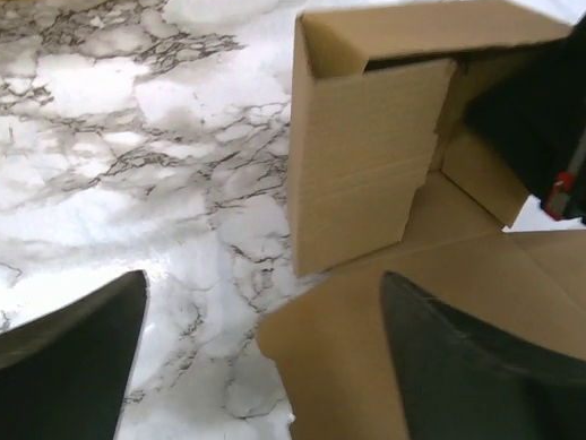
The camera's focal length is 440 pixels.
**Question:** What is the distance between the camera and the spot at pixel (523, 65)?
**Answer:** About 21.2 cm

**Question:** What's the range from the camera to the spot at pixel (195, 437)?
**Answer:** About 24.2 cm

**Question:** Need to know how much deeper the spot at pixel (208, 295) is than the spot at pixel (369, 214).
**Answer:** About 5.8 cm

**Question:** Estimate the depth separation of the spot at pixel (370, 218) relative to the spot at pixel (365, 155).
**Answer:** About 2.9 cm

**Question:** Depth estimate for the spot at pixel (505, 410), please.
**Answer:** About 7.0 cm

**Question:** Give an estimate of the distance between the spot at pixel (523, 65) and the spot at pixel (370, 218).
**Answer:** About 10.4 cm

